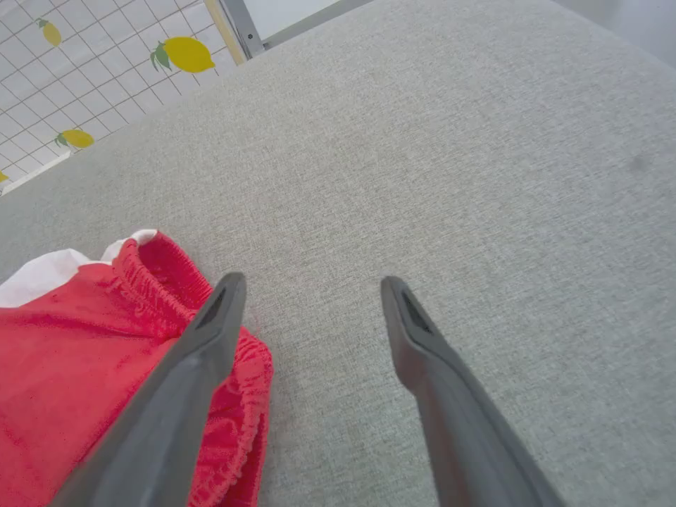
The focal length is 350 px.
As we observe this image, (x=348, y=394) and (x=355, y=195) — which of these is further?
(x=355, y=195)

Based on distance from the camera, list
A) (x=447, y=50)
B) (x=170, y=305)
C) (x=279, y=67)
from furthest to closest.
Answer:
(x=279, y=67) > (x=447, y=50) > (x=170, y=305)

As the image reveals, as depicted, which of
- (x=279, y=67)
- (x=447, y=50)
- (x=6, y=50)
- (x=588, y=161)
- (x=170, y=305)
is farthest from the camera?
(x=6, y=50)

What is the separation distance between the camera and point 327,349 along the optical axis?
0.533ft

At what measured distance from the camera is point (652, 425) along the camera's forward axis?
132mm

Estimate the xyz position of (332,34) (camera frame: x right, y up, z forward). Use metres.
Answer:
(-0.005, 0.194, 0.306)

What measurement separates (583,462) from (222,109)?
311 mm

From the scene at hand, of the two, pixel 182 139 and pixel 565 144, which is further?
pixel 182 139

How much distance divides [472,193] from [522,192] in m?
0.023

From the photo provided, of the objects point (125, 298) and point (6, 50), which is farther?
point (6, 50)

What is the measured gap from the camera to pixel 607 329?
0.489 ft

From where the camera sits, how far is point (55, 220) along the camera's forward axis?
26.3 cm

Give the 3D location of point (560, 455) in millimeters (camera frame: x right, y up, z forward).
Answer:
(80, -73, 132)

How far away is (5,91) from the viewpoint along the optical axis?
0.622 metres

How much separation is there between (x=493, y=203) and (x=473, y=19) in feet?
0.589

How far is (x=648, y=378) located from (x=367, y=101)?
0.208 m

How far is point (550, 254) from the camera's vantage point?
16.7 centimetres

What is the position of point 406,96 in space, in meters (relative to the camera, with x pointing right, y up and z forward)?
(0.046, 0.105, 0.239)

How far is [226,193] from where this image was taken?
8.90 inches

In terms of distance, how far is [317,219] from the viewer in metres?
0.199

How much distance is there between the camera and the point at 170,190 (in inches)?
9.51

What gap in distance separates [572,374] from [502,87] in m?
0.172

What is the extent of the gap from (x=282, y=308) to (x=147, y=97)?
2.579 feet
